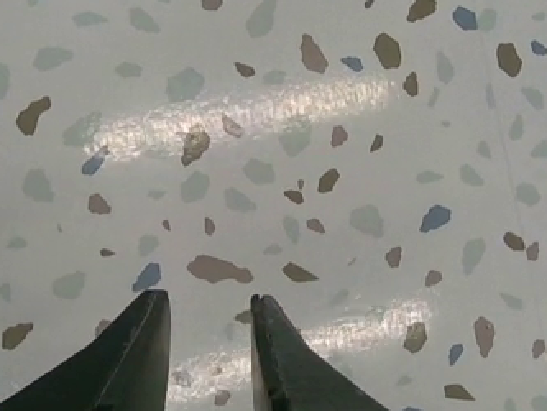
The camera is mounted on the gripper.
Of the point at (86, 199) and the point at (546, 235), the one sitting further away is the point at (546, 235).
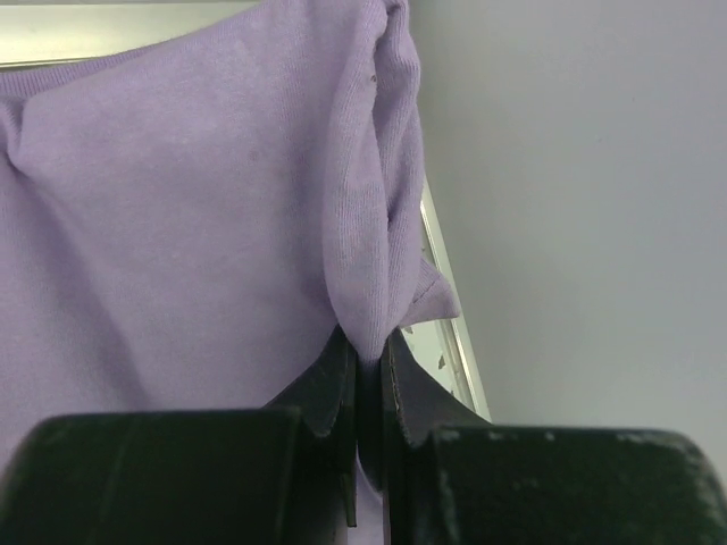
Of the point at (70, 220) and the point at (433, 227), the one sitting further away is the point at (433, 227).
